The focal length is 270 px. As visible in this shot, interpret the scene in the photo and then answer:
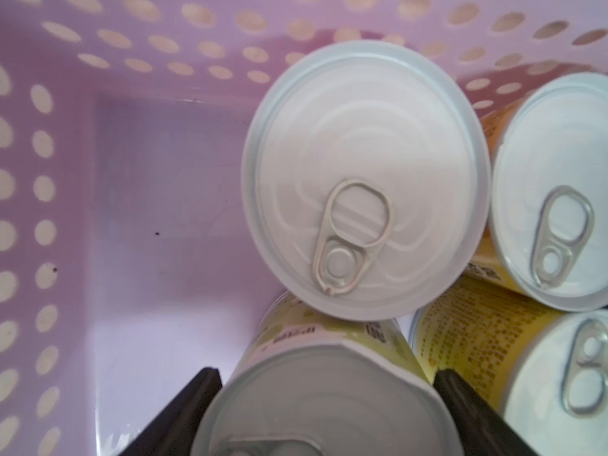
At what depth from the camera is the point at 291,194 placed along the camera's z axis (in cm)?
7.9

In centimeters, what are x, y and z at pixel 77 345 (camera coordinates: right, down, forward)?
(-9.5, 4.6, 12.4)

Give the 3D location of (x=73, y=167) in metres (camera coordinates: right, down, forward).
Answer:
(-0.092, -0.023, 0.119)

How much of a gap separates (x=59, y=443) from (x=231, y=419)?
0.089m

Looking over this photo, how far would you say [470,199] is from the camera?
0.082 meters

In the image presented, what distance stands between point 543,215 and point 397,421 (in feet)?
0.254

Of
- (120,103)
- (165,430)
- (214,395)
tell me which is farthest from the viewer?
(120,103)

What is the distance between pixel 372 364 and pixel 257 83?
0.107 m

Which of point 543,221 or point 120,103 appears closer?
point 543,221

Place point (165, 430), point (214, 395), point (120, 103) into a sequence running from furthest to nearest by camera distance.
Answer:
point (120, 103)
point (214, 395)
point (165, 430)

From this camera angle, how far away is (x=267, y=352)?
7.8 centimetres

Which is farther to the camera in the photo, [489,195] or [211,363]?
[211,363]

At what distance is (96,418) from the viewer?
0.133 m

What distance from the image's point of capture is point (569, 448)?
90 millimetres

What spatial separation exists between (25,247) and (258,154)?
8.6cm

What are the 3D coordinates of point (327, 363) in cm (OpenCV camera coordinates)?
(0.7, 3.4, 7.4)

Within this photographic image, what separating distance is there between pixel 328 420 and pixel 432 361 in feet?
0.244

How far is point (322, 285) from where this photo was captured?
8.0 centimetres

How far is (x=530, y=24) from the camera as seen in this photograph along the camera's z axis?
74mm

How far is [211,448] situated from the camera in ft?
0.258

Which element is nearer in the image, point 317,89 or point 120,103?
point 317,89

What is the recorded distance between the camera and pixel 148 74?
113mm

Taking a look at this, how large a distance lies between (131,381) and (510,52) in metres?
0.198
